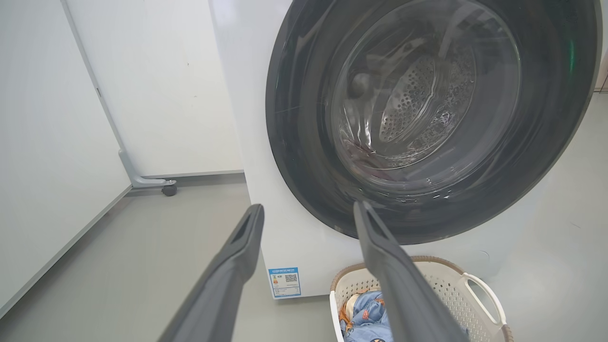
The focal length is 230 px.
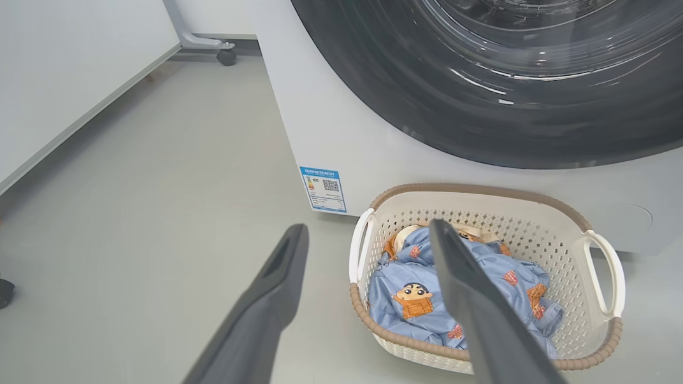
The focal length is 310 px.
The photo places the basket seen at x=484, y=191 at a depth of 0.43 m.
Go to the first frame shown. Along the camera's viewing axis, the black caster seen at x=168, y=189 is 1.11 m out.
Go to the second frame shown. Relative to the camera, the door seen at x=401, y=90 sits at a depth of 0.34 m.
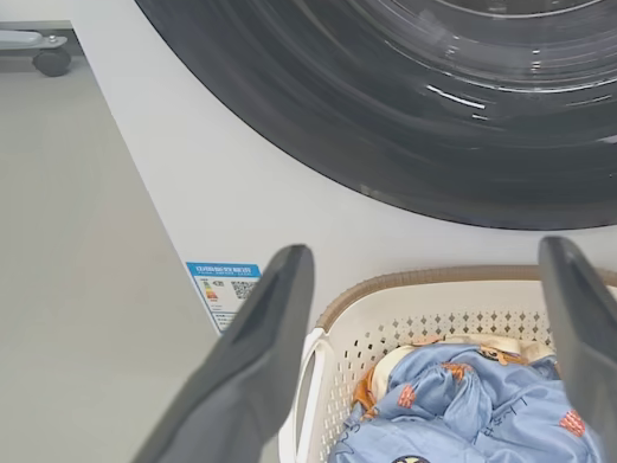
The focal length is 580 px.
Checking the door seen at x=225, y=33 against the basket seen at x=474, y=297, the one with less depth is the door.
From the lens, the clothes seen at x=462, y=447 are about 0.44 m away.
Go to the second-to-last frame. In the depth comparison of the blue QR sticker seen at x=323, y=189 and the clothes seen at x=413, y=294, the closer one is the clothes.
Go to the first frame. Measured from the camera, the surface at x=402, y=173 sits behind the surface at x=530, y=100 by 0.12 m.
